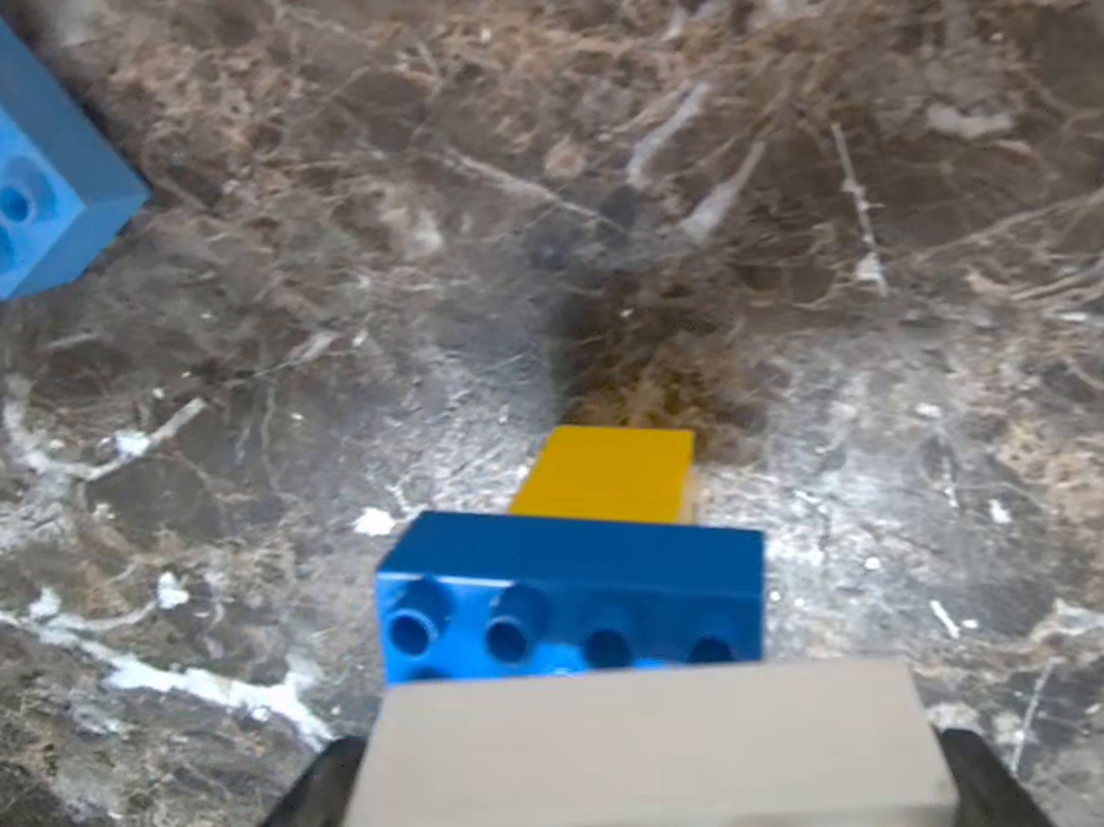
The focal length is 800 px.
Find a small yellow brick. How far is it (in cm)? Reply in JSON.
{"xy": [608, 474], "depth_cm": 15.9}
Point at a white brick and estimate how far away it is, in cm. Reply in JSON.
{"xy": [561, 809], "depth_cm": 8.1}
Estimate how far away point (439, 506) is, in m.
0.191
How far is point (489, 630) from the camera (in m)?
0.127
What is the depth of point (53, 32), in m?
0.173
